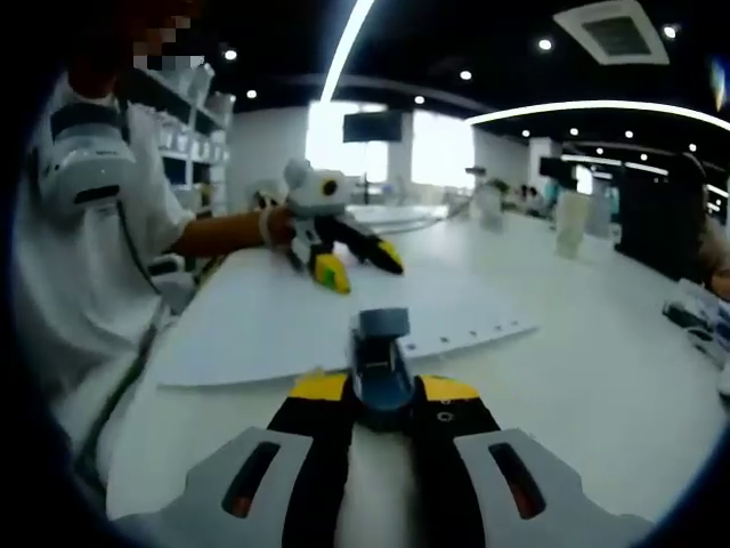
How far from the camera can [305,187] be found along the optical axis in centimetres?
28.6

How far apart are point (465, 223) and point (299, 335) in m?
0.632

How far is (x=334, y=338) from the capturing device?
0.543 feet

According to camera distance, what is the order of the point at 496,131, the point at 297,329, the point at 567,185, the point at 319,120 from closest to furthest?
the point at 297,329, the point at 567,185, the point at 319,120, the point at 496,131

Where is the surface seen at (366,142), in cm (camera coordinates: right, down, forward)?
(-12.5, -121.8, 216.6)

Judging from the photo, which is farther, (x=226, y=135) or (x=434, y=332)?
(x=226, y=135)

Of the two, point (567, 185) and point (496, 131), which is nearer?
point (567, 185)

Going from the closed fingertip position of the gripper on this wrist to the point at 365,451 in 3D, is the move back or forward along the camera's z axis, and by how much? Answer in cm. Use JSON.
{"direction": "back", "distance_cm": 4.4}

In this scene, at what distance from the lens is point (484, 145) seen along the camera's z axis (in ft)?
16.537

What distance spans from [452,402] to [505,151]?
6.764 meters

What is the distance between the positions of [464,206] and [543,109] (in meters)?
4.691

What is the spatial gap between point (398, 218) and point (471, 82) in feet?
14.691

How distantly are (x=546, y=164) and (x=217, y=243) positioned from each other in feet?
15.590

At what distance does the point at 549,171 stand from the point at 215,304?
15.685 ft

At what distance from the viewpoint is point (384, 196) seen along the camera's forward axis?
2706 millimetres

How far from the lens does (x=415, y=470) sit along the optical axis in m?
0.073

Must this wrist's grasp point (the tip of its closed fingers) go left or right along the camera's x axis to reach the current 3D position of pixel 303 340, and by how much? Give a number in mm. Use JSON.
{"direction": "left", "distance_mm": 65}

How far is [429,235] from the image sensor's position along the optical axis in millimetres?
496

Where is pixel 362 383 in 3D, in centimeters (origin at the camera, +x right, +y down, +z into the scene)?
(-0.8, 5.3, 10.1)

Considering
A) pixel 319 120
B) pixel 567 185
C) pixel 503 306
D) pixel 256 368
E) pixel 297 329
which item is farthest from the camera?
pixel 319 120

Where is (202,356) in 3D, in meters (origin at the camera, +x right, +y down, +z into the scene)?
(-0.125, 0.064, 0.129)

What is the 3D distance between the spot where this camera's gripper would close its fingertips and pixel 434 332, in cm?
5.5

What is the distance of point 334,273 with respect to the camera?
23.4 cm

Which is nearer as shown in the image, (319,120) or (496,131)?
(319,120)

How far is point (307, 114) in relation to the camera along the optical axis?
12.847 ft

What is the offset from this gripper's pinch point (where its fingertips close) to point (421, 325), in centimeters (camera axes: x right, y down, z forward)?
(2.1, -0.9, 5.6)

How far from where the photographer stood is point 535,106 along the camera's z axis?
3217 mm
